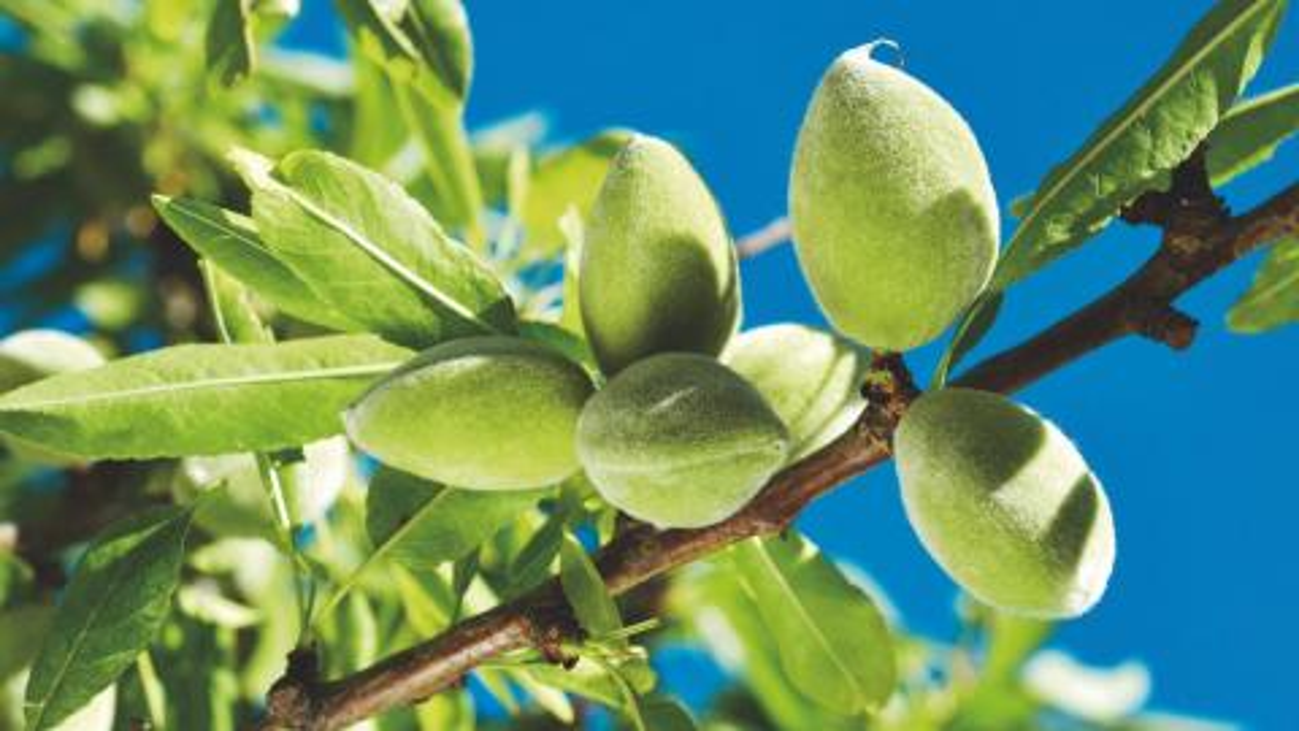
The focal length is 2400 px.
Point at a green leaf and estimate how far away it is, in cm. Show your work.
Position in the image: (372, 250)
Edge pixels: (236, 161), (507, 331)
Size in pixels = √((507 − 236)² + (331 − 161)²) = 320 px
Actual size ≈ 4.2 cm
Depth = focal length × actual size / size in pixels = 2400 × 4.2 / 320 = 31.5 cm
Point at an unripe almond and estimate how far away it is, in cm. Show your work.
Position in the image: (889, 204)
Edge pixels: (861, 47), (913, 345)
Size in pixels = √((913 − 861)² + (345 − 47)²) = 303 px
Actual size ≈ 3.6 cm
Depth = focal length × actual size / size in pixels = 2400 × 3.6 / 303 = 28.5 cm
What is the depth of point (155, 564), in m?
0.331
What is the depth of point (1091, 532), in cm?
28.6
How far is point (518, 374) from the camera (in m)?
0.295
